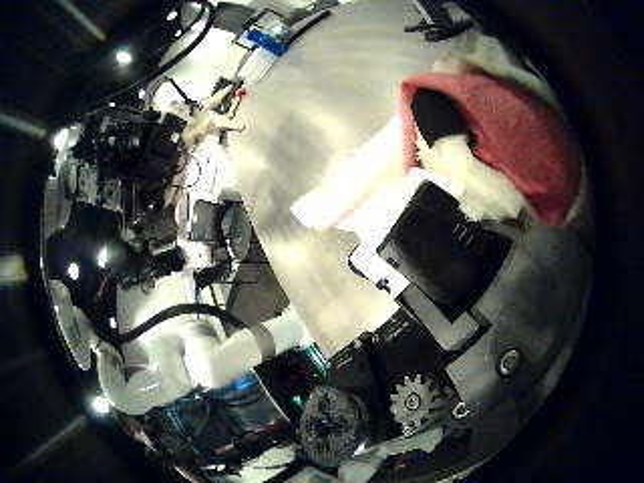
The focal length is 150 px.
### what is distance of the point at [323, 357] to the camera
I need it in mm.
Approx. 377 mm

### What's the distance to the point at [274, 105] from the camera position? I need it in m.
Approx. 0.389 m

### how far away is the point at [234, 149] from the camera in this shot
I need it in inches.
Approx. 23.5 in

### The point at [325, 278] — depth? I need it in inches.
Approx. 10.3 in

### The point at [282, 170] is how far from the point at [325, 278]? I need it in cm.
Approx. 26.6 cm

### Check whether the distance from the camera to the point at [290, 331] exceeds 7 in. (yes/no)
Yes

